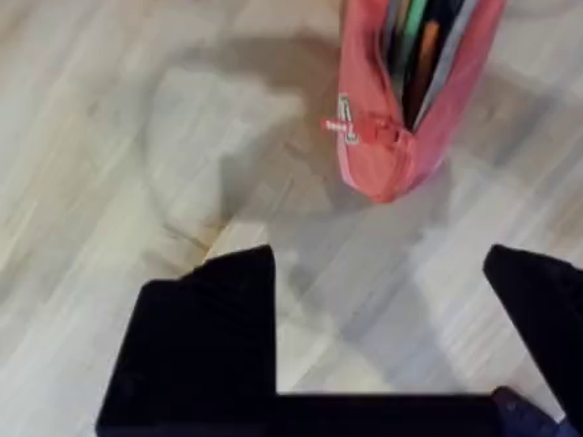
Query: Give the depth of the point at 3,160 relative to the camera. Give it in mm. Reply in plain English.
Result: From the lens, the point at 3,160 is about 395mm away.
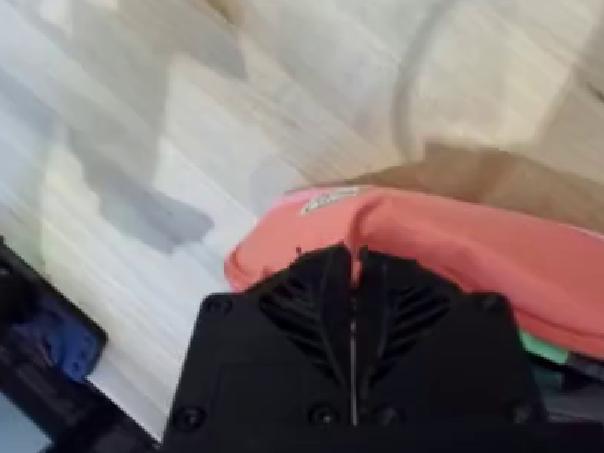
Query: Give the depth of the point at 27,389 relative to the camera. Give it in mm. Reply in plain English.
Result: From the lens, the point at 27,389 is about 2284mm away.
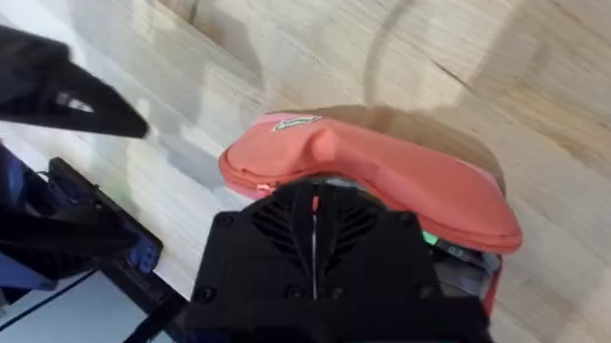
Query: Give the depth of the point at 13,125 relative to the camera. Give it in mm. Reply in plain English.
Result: From the lens, the point at 13,125 is about 530mm away.
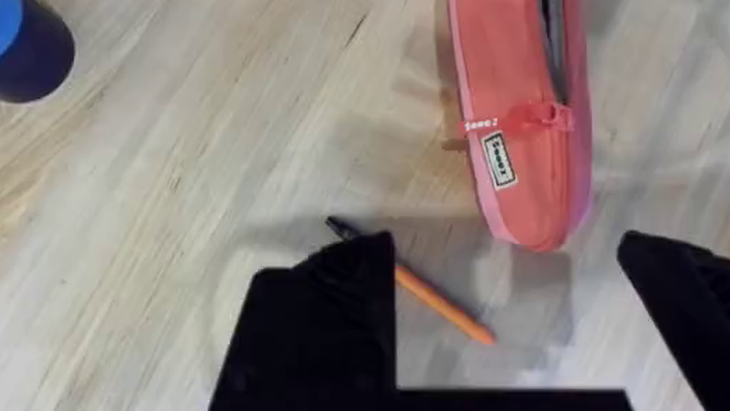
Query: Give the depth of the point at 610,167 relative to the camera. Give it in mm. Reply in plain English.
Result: From the lens, the point at 610,167 is about 374mm away.
